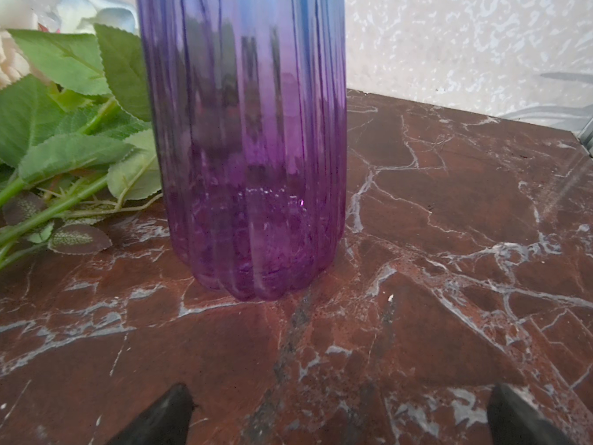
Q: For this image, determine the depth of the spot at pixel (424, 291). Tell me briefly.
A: In this image, the depth of the spot at pixel (424, 291) is roughly 193 millimeters.
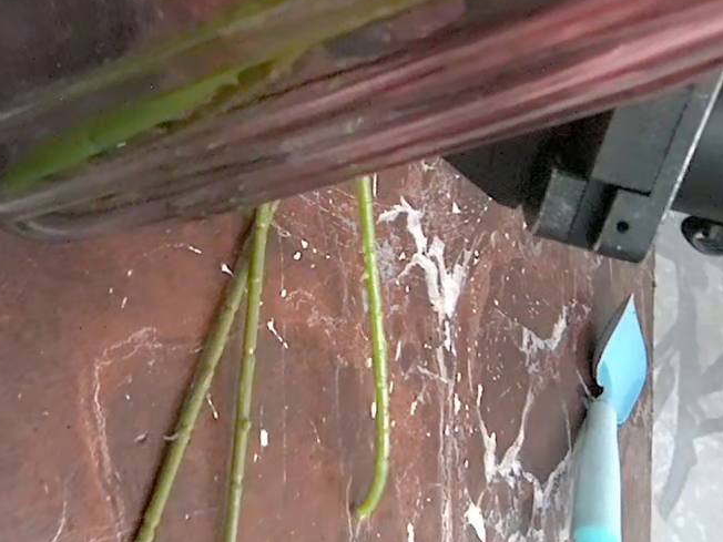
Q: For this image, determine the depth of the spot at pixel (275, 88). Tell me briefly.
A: In this image, the depth of the spot at pixel (275, 88) is roughly 97 millimeters.
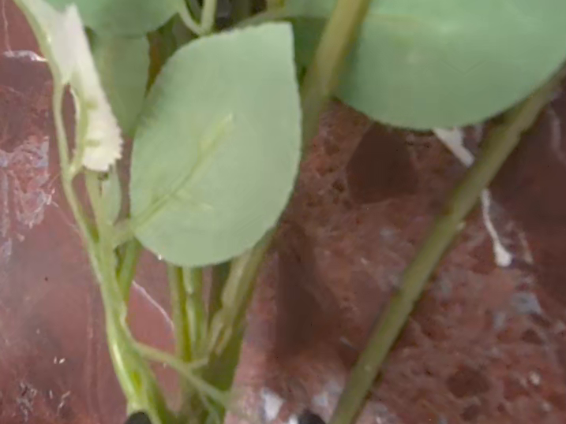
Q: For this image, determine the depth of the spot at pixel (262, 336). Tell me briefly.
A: In this image, the depth of the spot at pixel (262, 336) is roughly 128 millimeters.
